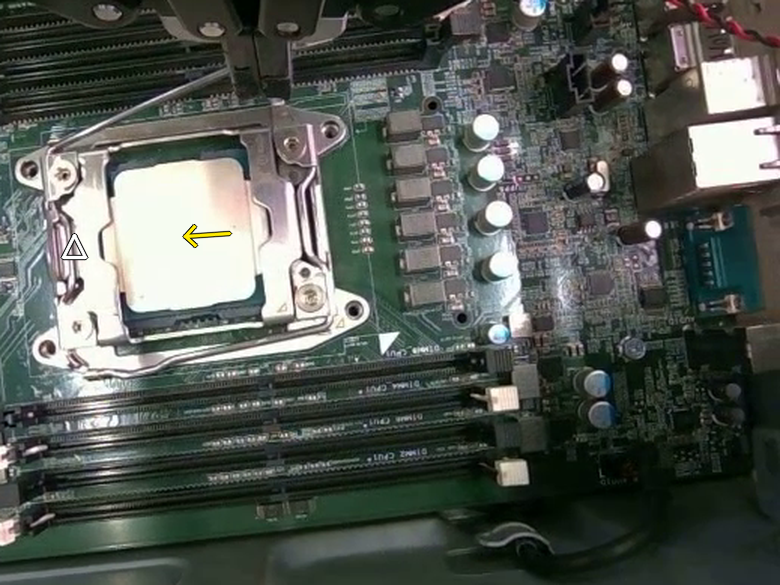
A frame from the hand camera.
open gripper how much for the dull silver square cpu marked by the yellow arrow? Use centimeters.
4.0 centimeters
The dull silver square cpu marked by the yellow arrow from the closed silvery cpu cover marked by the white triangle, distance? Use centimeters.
3.4 centimeters
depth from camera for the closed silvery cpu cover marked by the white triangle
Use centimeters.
17.7 centimeters
